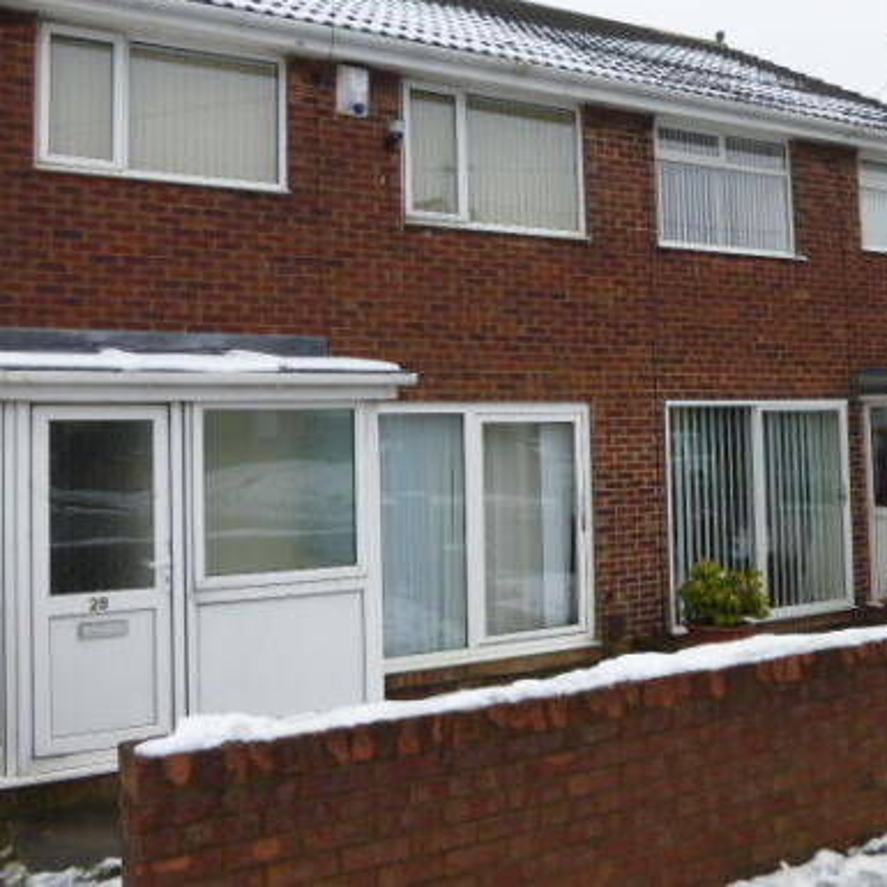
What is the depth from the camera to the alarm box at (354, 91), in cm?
764.4
